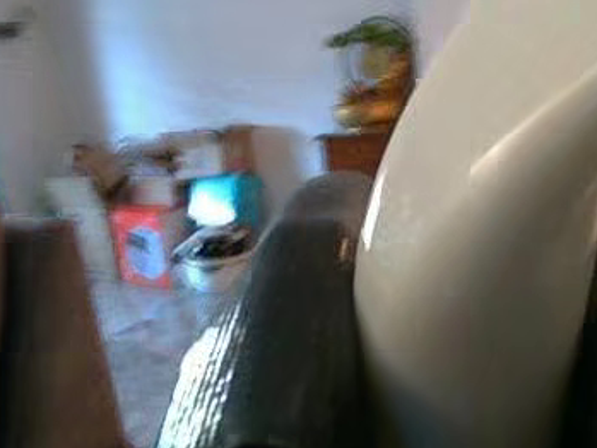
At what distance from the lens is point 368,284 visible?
0.199ft

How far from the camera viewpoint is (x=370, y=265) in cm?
6.1

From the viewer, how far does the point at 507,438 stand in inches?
2.39

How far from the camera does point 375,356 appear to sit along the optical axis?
0.061m

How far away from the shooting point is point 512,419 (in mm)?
60

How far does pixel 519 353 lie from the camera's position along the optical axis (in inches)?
2.22

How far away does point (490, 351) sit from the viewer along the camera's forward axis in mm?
56

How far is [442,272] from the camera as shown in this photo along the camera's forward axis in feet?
0.179

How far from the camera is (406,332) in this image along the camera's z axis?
58mm
